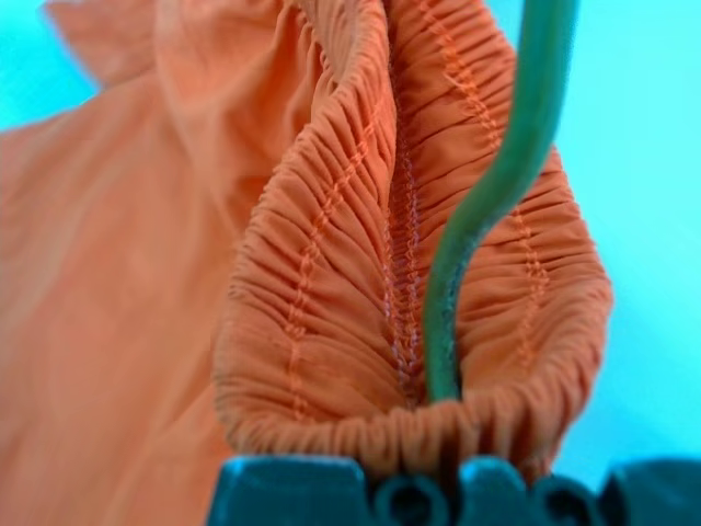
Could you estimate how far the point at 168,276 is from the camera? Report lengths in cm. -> It's roughly 20.8 centimeters from the lens.
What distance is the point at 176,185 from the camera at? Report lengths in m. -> Close to 0.219 meters.
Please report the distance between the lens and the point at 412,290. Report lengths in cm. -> 11.0 centimeters.
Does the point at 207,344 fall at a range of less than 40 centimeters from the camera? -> Yes
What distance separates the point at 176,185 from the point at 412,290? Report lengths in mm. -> About 156 millimeters.
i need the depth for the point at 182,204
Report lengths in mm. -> It's about 215 millimeters away.
